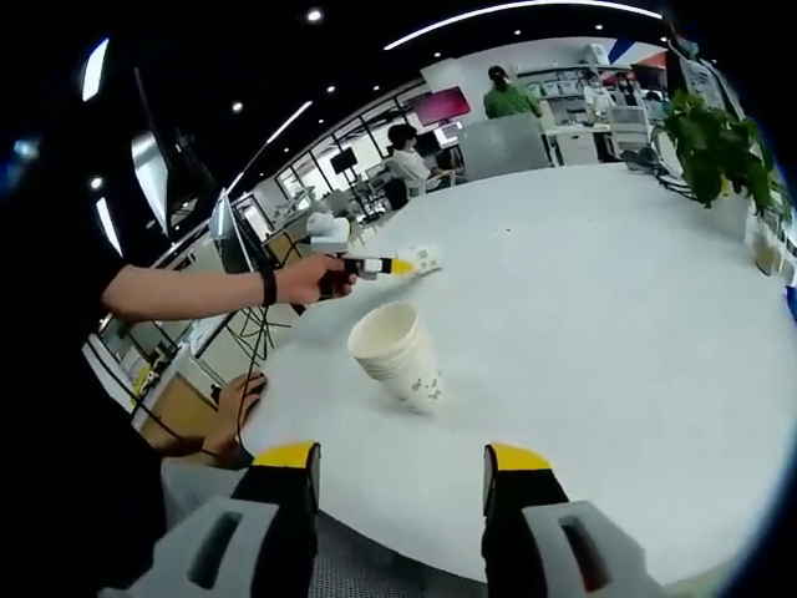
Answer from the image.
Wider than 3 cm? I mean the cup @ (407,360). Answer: yes
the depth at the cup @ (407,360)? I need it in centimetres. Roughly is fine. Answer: 23 cm
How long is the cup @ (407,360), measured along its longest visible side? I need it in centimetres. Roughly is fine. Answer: 13 cm
